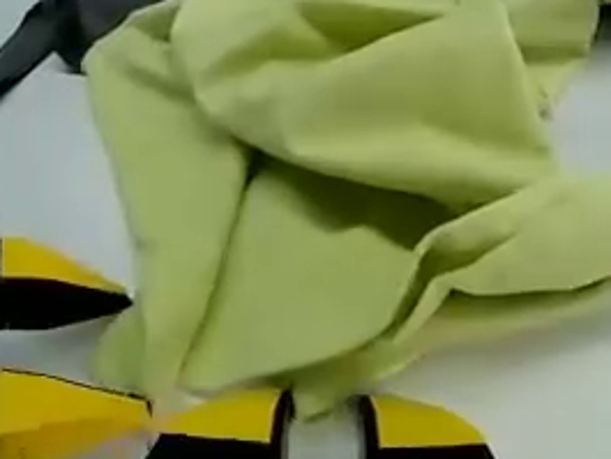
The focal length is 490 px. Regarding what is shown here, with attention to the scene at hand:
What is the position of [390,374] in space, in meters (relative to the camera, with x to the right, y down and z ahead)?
(0.023, 0.040, 0.126)

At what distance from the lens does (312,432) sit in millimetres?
123

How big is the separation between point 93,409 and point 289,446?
0.053 meters

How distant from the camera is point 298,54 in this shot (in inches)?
7.30

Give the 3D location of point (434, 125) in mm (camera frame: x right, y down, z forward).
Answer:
(41, -32, 147)

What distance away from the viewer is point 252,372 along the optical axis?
135 millimetres

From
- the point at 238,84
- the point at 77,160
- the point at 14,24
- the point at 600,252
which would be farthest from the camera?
the point at 14,24

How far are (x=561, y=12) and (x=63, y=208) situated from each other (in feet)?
0.744

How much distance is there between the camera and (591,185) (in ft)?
0.357

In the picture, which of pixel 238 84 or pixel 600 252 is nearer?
pixel 600 252

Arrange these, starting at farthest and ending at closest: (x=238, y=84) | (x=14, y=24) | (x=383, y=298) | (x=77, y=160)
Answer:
(x=14, y=24)
(x=77, y=160)
(x=238, y=84)
(x=383, y=298)

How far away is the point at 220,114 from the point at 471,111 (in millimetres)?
92

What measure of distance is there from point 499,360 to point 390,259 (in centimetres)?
4.4

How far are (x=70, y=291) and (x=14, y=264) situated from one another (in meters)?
0.021

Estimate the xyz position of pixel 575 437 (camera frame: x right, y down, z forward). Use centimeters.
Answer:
(6.8, 5.5, 10.3)

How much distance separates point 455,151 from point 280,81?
0.211 feet

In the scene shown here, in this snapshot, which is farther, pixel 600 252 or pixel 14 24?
pixel 14 24

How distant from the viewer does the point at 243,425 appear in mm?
97

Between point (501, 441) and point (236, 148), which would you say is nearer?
point (501, 441)

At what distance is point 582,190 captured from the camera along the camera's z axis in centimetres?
10.8

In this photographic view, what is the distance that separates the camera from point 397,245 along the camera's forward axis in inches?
5.70

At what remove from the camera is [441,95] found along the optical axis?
5.71 inches

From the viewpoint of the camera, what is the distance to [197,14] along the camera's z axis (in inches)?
8.29
